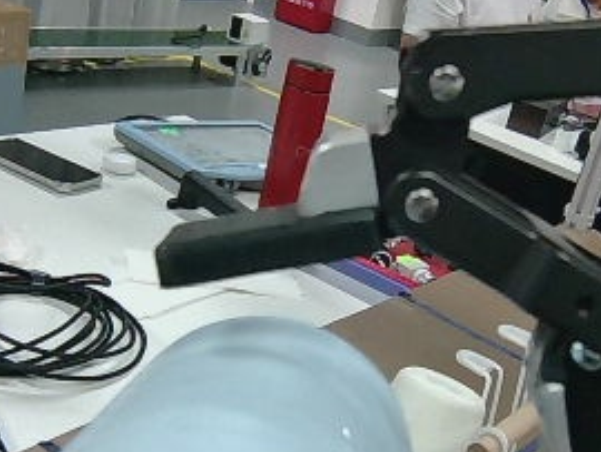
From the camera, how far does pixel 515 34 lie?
0.16 metres

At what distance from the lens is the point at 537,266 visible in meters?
0.16

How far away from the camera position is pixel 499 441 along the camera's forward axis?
1.717 feet

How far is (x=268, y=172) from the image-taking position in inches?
55.37

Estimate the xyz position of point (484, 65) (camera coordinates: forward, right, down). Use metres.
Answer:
(0.162, 0.029, -0.025)

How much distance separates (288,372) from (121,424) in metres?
0.03

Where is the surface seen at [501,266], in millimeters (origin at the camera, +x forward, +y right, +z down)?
(163, 32, 6)

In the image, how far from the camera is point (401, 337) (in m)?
1.02

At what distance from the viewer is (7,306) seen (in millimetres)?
1057

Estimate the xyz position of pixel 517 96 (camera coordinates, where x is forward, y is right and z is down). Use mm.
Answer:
(164, 35, -21)

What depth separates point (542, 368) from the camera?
6.75 inches

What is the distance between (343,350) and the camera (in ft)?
0.63

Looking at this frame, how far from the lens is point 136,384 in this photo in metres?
0.17
